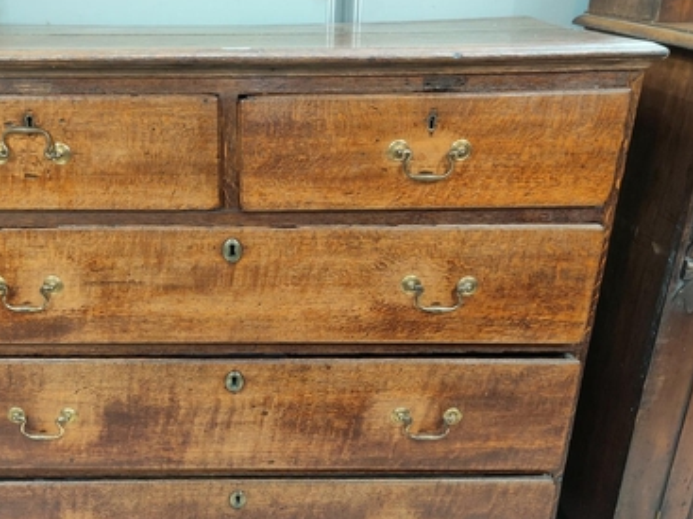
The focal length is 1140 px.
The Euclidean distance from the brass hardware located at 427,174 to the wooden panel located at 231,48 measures 0.29 m.
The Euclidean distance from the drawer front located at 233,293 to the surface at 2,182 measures 0.32 m.
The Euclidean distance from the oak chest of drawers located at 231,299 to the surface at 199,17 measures 0.61 m.
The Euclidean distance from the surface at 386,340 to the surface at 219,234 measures 0.26 m.
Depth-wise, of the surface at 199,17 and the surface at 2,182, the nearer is the surface at 2,182.
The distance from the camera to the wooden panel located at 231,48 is 1.38 m.
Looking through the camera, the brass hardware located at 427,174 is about 1.40 m away.
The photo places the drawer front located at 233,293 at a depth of 1.47 m.
